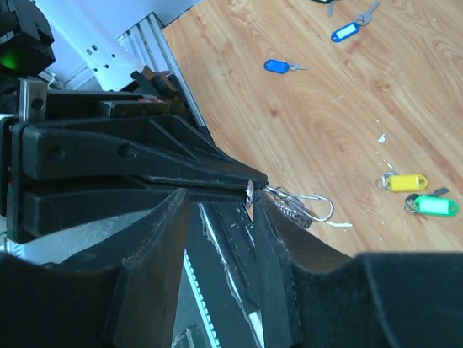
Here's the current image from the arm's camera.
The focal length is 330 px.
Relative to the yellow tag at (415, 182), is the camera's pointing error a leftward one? yes
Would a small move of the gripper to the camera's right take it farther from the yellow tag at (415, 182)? no
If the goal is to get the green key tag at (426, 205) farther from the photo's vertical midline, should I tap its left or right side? left
